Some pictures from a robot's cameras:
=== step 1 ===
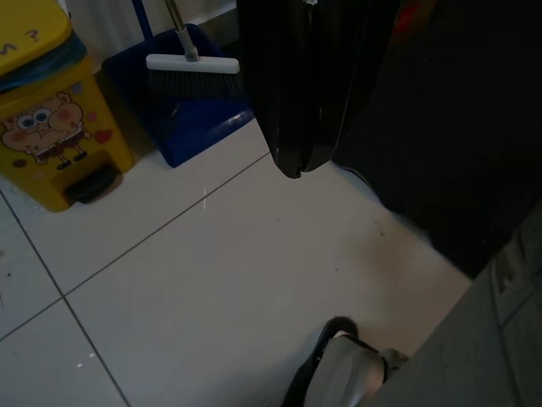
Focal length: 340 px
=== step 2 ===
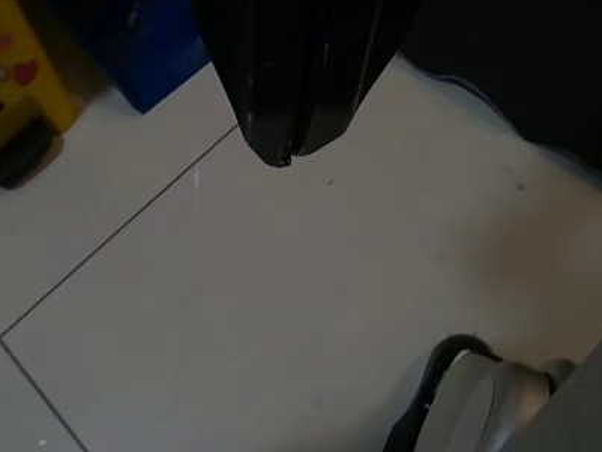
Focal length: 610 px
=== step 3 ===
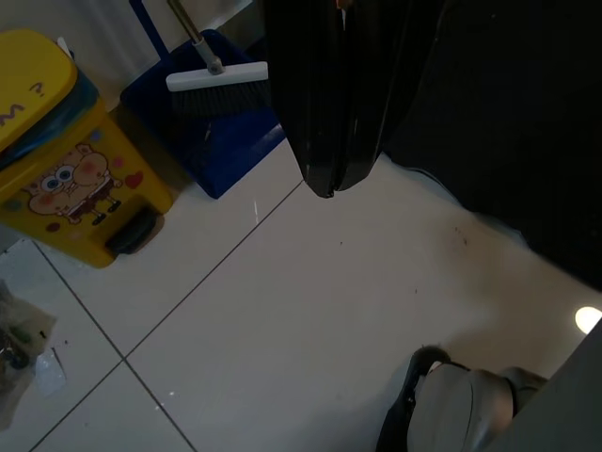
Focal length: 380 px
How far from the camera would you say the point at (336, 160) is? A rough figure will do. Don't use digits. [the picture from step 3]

Eighty millimetres.

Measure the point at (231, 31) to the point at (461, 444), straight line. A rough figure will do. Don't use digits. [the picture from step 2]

Two hundred forty-two millimetres.

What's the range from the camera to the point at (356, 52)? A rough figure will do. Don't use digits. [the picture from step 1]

Sixty-five millimetres.

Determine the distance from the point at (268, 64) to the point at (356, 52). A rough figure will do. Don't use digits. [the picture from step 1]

Seventeen millimetres.

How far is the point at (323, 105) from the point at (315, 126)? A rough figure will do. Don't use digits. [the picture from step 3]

Five millimetres.

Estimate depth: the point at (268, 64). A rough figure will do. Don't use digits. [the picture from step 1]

Sixty-seven millimetres.

